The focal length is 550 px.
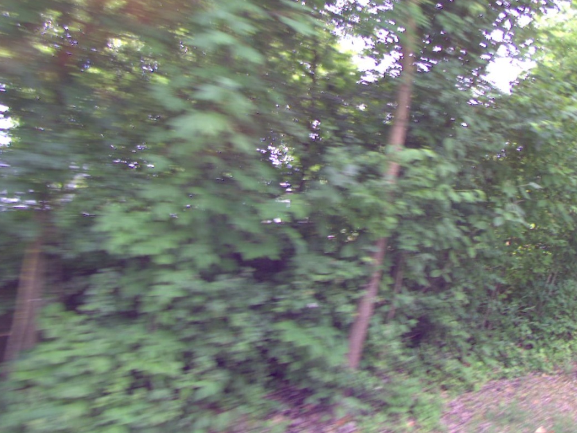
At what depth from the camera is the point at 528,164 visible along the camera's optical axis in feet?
16.4

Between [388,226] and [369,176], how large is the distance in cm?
40

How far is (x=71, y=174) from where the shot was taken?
2.99m

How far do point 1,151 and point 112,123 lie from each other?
61cm

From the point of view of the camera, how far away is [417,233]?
3.76 m

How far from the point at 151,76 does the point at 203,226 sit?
36.4 inches

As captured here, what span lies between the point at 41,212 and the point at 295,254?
4.85 ft

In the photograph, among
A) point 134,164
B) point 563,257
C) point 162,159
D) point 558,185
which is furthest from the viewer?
point 563,257

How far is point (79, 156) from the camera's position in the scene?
10.3 feet

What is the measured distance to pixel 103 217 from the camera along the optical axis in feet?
9.24

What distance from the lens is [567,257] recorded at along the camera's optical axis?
248 inches

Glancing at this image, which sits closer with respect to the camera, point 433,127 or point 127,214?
point 127,214

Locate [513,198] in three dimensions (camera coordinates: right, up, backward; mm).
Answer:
(1802, 134, -4513)

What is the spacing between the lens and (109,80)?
3295 mm

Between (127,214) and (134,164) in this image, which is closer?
(127,214)

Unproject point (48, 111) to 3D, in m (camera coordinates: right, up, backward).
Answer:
(-1.33, 0.56, -2.97)

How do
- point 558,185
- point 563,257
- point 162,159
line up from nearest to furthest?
point 162,159 < point 558,185 < point 563,257

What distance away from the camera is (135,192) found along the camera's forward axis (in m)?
2.86

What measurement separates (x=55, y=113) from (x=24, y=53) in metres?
0.41

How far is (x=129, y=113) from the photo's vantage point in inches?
130

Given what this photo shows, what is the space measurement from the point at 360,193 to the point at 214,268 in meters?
0.98

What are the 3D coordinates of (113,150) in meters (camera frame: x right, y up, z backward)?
(-1.05, 0.38, -3.22)
